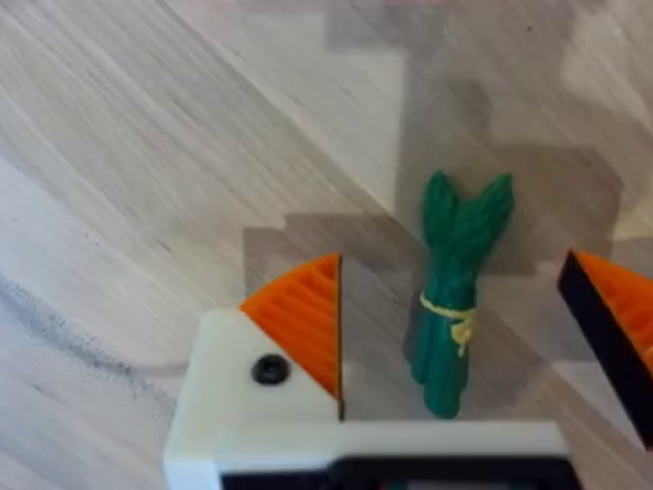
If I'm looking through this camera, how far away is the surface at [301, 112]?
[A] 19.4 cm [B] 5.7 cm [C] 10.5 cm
A

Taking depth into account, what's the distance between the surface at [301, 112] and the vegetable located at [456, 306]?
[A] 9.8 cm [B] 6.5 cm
A

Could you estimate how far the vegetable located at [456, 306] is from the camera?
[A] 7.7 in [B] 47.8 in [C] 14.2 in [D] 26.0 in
A

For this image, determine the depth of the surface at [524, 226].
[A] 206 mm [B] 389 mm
A

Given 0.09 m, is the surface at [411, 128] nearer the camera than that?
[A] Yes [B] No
B

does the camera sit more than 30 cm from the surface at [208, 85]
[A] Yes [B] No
B

